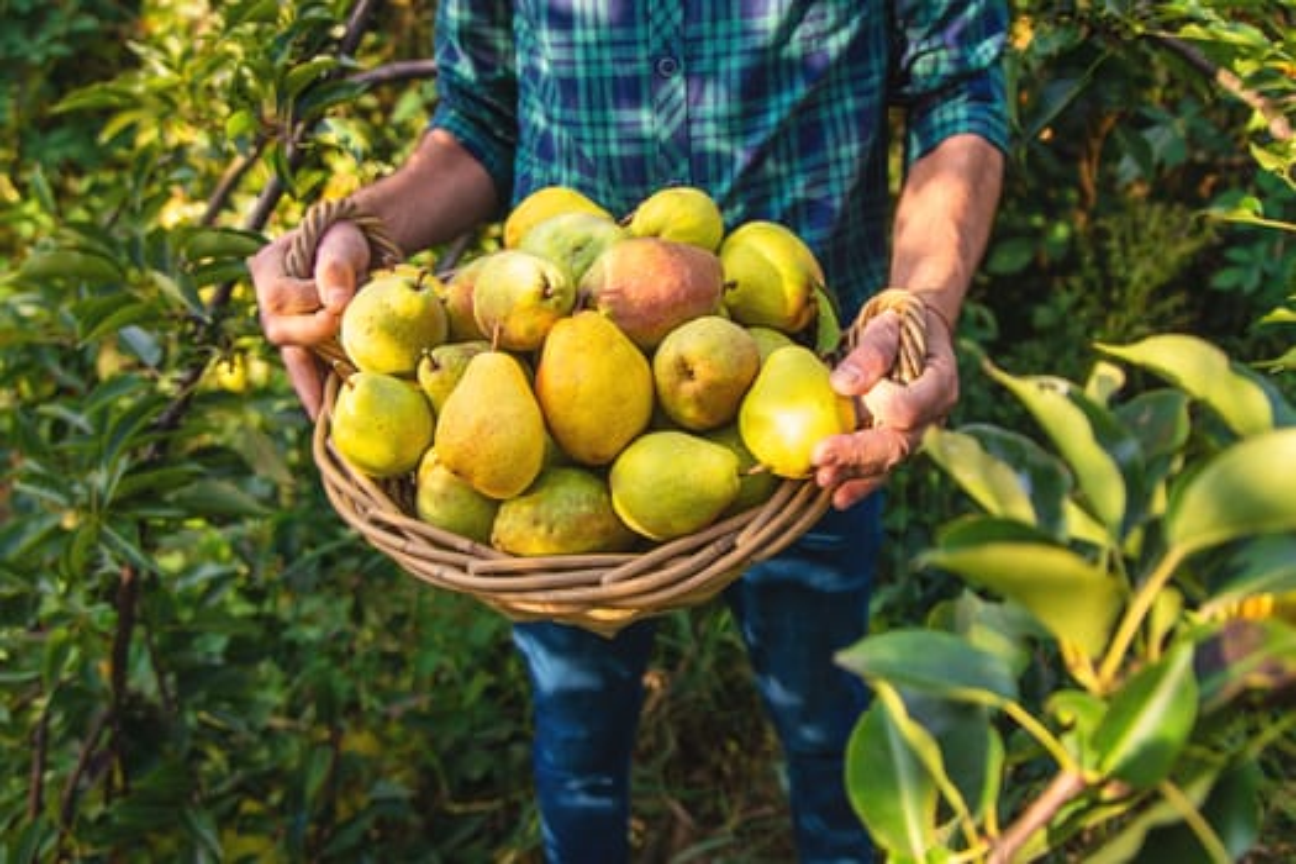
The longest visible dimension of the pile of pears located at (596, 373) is 0.34 m.
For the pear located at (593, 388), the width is 0.07 m.
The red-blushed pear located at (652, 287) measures 0.07 m across.
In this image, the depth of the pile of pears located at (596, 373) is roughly 1.21 m.
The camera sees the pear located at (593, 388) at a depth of 1.20 m.
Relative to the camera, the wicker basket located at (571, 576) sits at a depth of 1.15 m.
